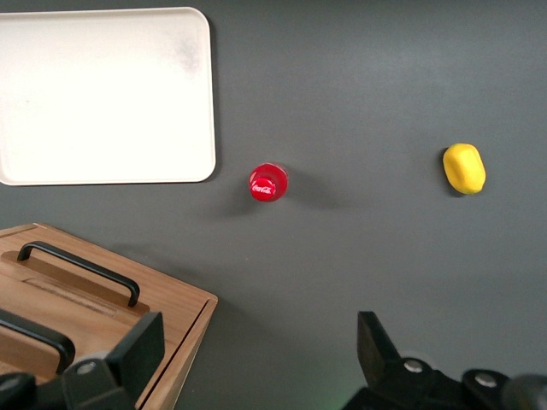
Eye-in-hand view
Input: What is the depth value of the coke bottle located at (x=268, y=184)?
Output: The camera is 36.2 centimeters from the coke bottle located at (x=268, y=184).
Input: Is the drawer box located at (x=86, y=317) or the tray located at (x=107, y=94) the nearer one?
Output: Pretty sure it's the drawer box.
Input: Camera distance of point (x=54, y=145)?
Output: Maybe 54.1 centimeters.
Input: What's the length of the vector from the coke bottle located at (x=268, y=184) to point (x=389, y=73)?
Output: My estimate is 30.0 centimeters.
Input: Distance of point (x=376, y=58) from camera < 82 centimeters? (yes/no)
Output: Yes.
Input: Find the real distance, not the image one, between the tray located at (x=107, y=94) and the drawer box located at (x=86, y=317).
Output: I get 34.5 centimeters.
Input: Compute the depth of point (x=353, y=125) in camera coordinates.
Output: About 52.5 centimeters.
